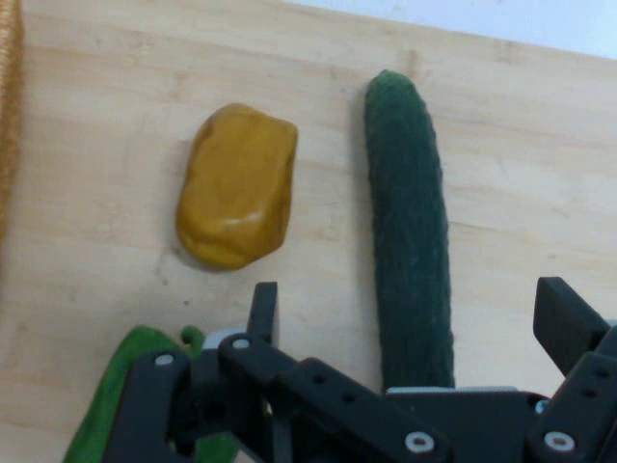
how long is the thing, the yellow-brown potato seen at [236, 188]
Roughly 0.086 metres
gripper aperture needed for the yellow-brown potato seen at [236, 188]?
Roughly 0.055 metres
how far apart the yellow-brown potato seen at [236, 188] and the long dark green cucumber seen at [410, 222]
Roughly 0.089 metres
